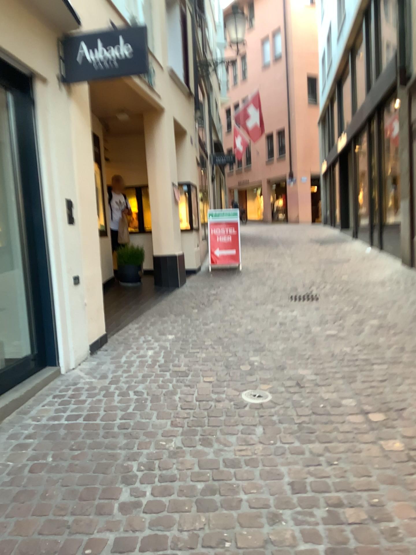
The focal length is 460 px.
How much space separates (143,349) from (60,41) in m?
2.66

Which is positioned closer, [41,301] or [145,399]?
[145,399]

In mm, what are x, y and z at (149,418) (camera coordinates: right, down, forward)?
(-352, 898, 2811)

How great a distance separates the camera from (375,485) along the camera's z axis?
83.2 inches

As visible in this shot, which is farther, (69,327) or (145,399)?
(69,327)

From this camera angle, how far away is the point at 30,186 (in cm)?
357

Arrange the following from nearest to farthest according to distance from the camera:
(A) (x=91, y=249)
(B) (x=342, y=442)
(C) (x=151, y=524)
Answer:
(C) (x=151, y=524), (B) (x=342, y=442), (A) (x=91, y=249)

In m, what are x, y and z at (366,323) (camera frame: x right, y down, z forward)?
(1.59, 0.52, 4.60)

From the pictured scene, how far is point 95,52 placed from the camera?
365 cm

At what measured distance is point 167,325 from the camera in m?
4.88

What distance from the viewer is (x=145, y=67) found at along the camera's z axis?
369 cm

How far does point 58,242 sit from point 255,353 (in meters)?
1.87

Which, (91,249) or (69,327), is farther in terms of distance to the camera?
(91,249)

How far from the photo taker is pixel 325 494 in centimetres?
206

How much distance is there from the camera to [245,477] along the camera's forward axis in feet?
7.19

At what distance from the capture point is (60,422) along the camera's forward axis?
2777mm

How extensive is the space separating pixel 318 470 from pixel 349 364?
1.51m

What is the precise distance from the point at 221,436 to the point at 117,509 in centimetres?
77

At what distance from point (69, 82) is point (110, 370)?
2374 millimetres

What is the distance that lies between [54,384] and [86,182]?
5.75 feet

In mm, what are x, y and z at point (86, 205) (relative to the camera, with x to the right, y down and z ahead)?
(-1068, -580, 4082)

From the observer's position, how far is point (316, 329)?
4535 mm

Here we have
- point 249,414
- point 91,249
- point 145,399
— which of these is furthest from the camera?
point 91,249
